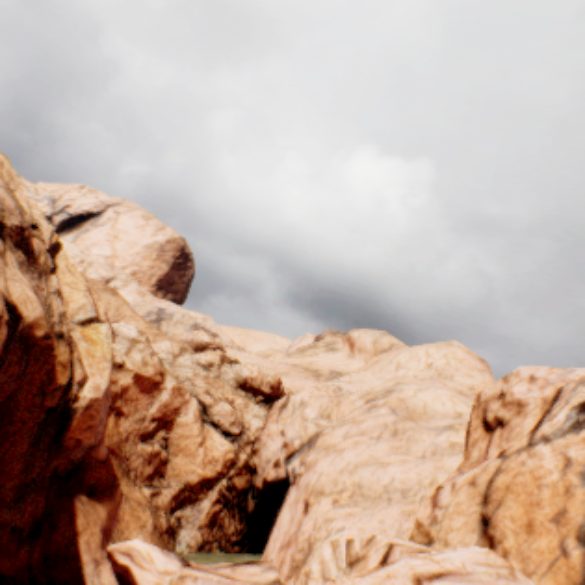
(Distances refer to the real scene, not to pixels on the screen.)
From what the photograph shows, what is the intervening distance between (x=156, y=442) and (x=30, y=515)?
19.7 metres

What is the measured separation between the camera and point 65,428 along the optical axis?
1319cm

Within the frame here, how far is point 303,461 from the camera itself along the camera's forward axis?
29.0 meters

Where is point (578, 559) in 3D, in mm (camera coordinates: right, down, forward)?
(6881, 6346, 14335)

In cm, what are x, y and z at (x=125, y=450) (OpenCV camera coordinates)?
(-785, 742, 2969)

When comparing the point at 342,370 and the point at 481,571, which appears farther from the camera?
the point at 342,370

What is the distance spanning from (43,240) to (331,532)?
558 inches

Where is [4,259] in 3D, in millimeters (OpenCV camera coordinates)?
(-4306, -540, 9265)

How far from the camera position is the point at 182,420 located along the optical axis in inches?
1267

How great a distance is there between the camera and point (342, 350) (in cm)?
5938

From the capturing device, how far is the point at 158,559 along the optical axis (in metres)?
23.3

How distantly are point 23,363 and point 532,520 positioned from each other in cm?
1391

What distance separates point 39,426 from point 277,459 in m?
20.5

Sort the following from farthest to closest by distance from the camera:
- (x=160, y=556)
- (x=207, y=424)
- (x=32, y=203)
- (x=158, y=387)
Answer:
(x=207, y=424), (x=158, y=387), (x=160, y=556), (x=32, y=203)

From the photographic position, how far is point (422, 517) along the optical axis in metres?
21.1

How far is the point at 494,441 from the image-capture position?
22894 mm

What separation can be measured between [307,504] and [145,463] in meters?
9.80

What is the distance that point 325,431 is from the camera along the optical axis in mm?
29487

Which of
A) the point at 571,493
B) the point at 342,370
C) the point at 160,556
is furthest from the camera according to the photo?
the point at 342,370

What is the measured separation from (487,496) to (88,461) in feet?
38.6

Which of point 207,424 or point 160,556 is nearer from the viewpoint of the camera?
point 160,556

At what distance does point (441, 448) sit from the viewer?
2610cm

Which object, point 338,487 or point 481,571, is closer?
point 481,571
